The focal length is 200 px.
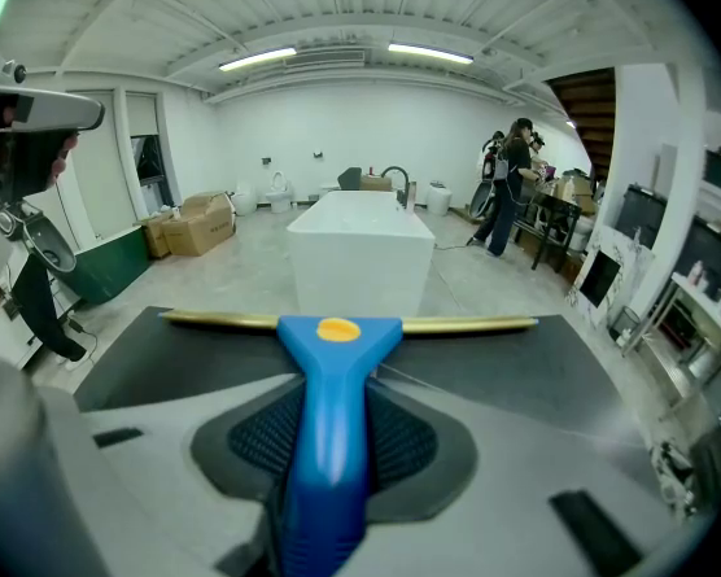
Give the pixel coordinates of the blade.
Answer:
(466,327)

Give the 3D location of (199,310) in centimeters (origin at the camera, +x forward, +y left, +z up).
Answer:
(121.4, 123.6, -18.1)

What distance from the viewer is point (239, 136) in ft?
9.729

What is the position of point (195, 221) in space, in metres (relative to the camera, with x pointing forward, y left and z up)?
(1.737, 1.906, 0.788)

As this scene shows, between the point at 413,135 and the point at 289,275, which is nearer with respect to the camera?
the point at 289,275

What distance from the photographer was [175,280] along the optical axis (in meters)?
1.491

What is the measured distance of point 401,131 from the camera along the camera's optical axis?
307.9 centimetres

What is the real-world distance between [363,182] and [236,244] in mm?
2238

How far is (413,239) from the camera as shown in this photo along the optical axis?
2.928 feet

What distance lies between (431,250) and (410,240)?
0.121 metres

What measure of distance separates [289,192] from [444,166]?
3.171 m

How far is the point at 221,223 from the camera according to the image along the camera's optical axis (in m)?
2.199

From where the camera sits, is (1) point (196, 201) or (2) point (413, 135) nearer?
(1) point (196, 201)

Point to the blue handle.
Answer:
(326,451)

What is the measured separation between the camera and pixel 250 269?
174.2 cm

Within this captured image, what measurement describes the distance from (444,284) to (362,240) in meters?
1.045

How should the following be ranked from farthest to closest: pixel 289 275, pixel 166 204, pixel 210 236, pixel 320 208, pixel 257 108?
pixel 257 108
pixel 166 204
pixel 210 236
pixel 289 275
pixel 320 208

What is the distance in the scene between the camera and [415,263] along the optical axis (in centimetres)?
97.1

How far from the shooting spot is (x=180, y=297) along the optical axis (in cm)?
130.4
